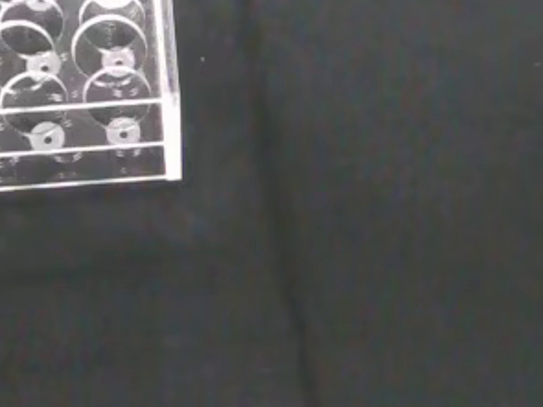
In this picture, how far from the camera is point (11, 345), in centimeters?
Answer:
approx. 33.8 cm
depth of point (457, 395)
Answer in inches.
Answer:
approx. 13.6 in
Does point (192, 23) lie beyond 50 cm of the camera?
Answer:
no
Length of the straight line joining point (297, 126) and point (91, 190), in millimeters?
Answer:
approx. 70 mm
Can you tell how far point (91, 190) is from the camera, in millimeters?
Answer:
approx. 353 mm
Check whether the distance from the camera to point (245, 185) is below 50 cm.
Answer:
yes
